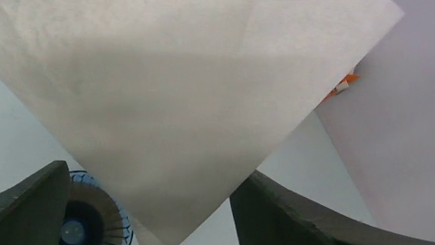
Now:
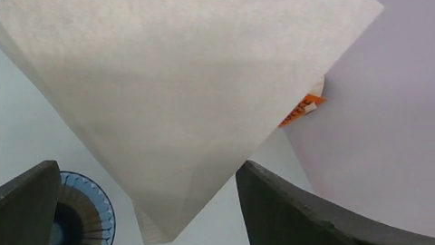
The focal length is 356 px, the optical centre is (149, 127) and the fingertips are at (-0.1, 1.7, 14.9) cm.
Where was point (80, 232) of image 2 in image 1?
[100, 230]
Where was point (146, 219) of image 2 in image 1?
[144, 229]
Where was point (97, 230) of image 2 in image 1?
[117, 228]
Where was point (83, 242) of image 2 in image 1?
[104, 241]
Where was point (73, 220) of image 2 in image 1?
[93, 218]
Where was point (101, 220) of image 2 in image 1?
[122, 218]
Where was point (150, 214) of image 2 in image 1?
[149, 224]
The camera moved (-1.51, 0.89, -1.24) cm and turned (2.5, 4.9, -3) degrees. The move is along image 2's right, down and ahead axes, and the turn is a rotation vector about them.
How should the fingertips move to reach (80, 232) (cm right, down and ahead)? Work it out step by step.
In image 1: (100, 230)
Lens distortion: small
Without the rotation = (100, 230) rotated by (-2.5, -4.9, 3) degrees = (62, 245)
Disparity in x = 62 - 80 = -18 px
Pixels from centre = 62 - 149 = -87 px
Depth = (focal length * move right - pixels from centre * move ahead) / disparity = (356 * (-1.51) - (-87) * (-1.24)) / (-18) = (-537.56 - 107.88) / (-18) = -645.44 / (-18) = 35.9 cm
Right of the camera ~ -7.1 cm
Down from the camera ~ 10.7 cm
Offset = (right, down, depth) - fingertips = (-7.1, 10.7, 35.9) - (-0.1, 1.7, 14.9) = (-7.0, 9.0, 21.0) cm
Would closing now pinch that exact spot? no
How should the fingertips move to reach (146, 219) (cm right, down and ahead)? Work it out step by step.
In image 1: (144, 229)
Lens distortion: small
Without the rotation = (144, 229) rotated by (-2.5, -4.9, 3) degrees = (107, 245)
Disparity in x = 107 - 146 = -39 px
Pixels from centre = 107 - 149 = -42 px
Depth = (focal length * move right - pixels from centre * move ahead) / disparity = (356 * (-1.51) - (-42) * (-1.24)) / (-39) = (-537.56 - 52.08) / (-39) = -589.64 / (-39) = 15.1 cm
Right of the camera = (x - centre x) * depth / focal length = (146 - 149) * 15.1 / 356 = -0.1 cm
Down from the camera = (y - centre y) * depth / focal length = (219 - 127) * 15.1 / 356 = 3.9 cm
Offset = (right, down, depth) - fingertips = (-0.1, 3.9, 15.1) - (-0.1, 1.7, 14.9) = (0.0, 2.2, 0.2) cm
Would closing now pinch that exact spot? maybe
